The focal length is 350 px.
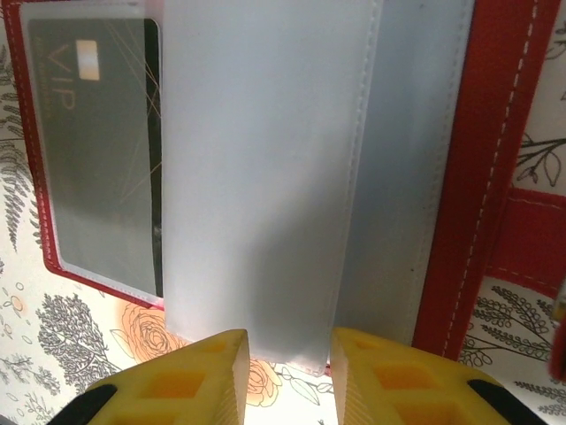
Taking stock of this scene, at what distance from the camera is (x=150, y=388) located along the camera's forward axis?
0.065m

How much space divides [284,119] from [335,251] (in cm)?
3.4

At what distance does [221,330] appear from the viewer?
0.338 feet

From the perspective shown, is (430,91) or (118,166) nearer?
(430,91)

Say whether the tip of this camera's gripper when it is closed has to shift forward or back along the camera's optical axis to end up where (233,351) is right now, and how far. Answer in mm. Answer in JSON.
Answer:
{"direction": "back", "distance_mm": 17}

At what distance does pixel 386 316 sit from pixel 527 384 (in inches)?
1.47

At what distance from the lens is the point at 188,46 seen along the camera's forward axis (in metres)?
0.082

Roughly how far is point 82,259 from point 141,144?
58 millimetres

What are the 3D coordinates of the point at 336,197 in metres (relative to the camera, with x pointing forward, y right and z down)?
(0.082, 0.012, -0.004)

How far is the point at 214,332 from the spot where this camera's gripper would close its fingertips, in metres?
0.025

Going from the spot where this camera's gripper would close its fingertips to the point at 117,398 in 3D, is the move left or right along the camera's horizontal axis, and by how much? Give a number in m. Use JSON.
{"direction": "left", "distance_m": 0.030}

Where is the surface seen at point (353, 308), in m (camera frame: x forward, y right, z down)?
(0.091, 0.018, 0.025)

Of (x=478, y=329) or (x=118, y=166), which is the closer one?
(x=478, y=329)

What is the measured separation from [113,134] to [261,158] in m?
0.055

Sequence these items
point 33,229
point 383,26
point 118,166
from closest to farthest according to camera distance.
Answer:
point 383,26, point 118,166, point 33,229

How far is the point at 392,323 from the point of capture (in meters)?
0.089

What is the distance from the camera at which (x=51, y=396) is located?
194mm

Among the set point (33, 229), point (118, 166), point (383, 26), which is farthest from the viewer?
point (33, 229)

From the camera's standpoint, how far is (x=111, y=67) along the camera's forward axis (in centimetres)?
10.0

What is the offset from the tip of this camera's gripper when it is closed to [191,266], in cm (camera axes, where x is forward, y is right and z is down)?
(0.7, -2.9, -2.0)

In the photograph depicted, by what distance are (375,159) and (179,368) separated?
61mm

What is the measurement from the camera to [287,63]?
0.246 feet

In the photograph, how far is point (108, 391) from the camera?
6.1 centimetres

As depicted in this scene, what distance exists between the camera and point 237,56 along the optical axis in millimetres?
78

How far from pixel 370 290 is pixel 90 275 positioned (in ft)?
0.349

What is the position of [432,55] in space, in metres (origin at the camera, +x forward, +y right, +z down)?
(0.071, 0.030, -0.032)

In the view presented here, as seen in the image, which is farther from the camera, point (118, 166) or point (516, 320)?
point (118, 166)
